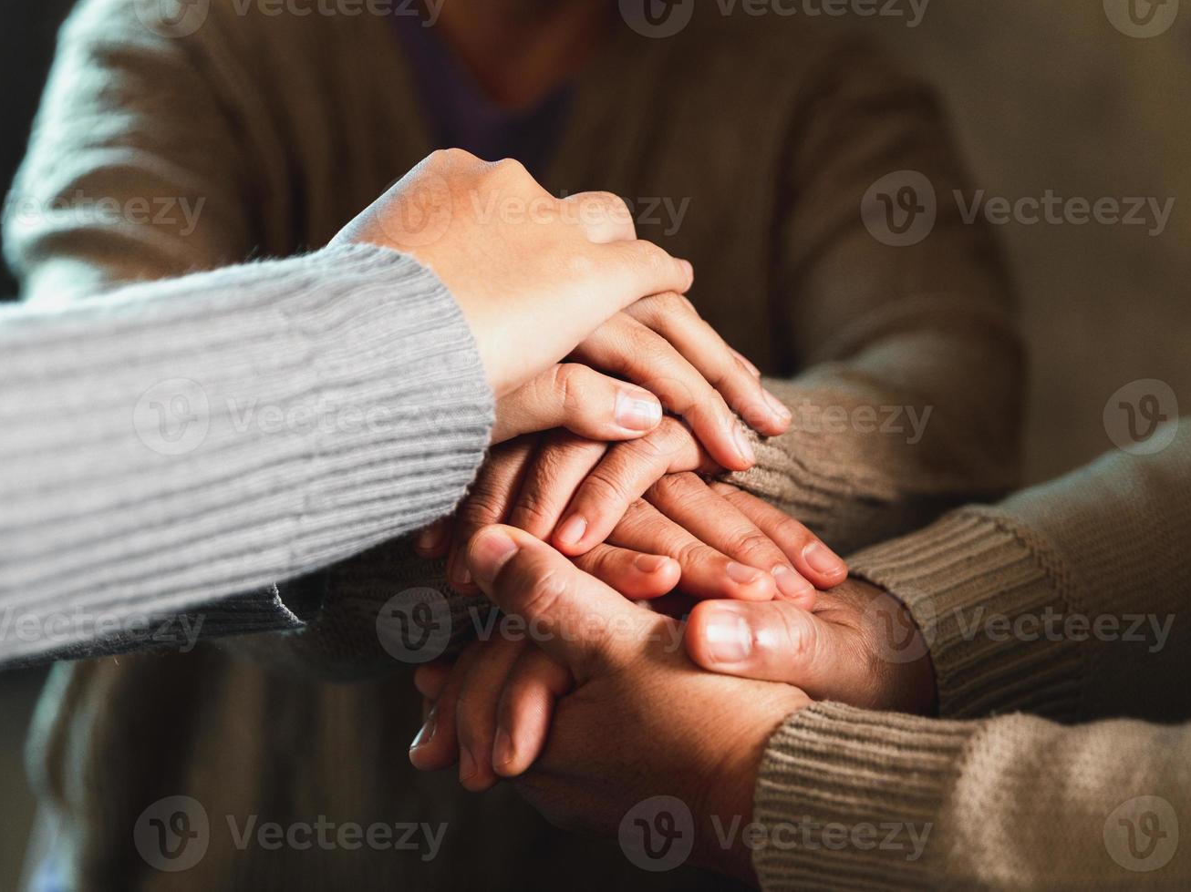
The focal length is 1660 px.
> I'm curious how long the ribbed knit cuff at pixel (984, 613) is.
It's 9.0 centimetres long.
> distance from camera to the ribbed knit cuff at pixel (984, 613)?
62.0 centimetres, roughly.
